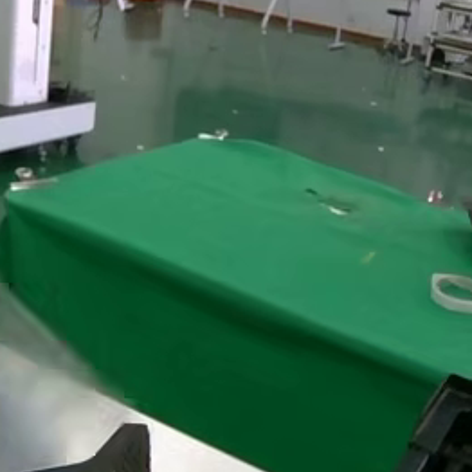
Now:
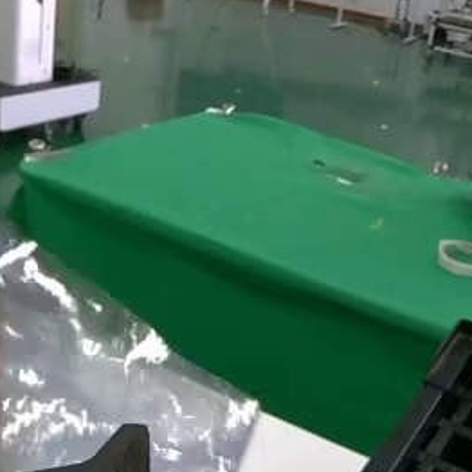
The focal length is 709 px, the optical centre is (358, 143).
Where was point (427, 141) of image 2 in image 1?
[424, 162]
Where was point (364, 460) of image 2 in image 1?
out of view
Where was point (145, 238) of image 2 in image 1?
[131, 272]
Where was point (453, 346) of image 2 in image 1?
[441, 403]
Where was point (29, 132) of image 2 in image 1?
[23, 153]
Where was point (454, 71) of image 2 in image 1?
[452, 92]
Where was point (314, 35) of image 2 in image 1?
[312, 55]
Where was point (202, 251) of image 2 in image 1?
[190, 285]
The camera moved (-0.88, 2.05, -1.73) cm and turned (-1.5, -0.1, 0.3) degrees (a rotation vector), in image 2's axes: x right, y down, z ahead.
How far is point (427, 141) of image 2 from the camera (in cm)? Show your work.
In image 1: (424, 162)
Lens distortion: small
With the camera's turn undone = (424, 162) rotated by (1.5, 0.1, -0.3) degrees = (425, 143)
Shift in x = 425 - 427 = -2 px, too small to triangulate
Depth by eye: about 420.1 cm
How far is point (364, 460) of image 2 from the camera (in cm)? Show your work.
In image 1: out of view, so can't triangulate
Depth by eye: about 60.0 cm
